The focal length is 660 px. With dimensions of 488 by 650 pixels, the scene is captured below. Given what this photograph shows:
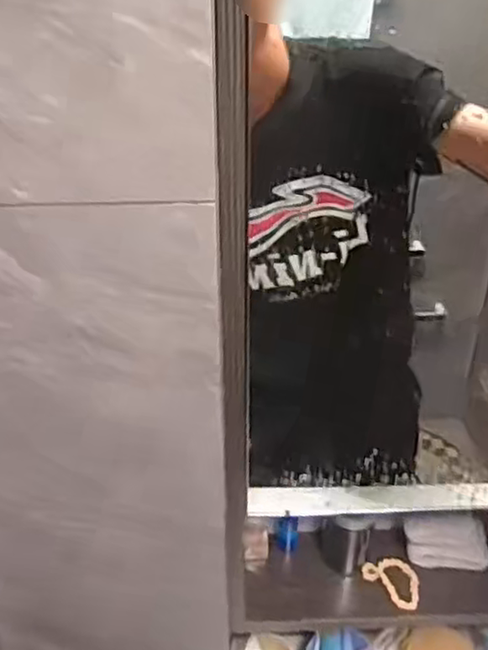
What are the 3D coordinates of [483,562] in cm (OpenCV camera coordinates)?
(25.3, 24.5, 72.9)

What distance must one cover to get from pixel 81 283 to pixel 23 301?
0.038 meters

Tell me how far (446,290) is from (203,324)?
6.075ft

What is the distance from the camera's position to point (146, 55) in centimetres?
29.8

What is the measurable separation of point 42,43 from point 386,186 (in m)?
0.700

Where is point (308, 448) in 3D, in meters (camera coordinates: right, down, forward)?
(0.100, 0.182, 1.045)

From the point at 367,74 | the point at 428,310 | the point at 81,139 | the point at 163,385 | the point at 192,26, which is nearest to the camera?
the point at 192,26

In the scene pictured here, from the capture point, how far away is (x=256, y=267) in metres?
0.936

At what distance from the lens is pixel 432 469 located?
7.236 ft

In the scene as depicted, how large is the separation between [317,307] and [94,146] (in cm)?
70.1

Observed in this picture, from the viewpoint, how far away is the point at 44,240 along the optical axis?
35.8cm

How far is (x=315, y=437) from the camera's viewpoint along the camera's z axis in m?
1.047

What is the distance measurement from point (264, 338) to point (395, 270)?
0.743 ft

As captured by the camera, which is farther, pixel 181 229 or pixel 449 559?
pixel 449 559

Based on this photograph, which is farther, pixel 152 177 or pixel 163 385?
pixel 163 385

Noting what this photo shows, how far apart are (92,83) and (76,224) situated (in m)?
0.079

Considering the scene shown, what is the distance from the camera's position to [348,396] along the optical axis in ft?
3.449

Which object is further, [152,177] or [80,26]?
[152,177]

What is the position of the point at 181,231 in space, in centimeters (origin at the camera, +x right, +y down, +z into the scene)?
(-3.4, -5.2, 35.1)

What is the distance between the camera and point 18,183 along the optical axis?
1.108ft

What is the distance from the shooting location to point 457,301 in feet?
6.890

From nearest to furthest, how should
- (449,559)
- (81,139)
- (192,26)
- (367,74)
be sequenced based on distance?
(192,26), (81,139), (449,559), (367,74)

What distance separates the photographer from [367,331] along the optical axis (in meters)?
1.029
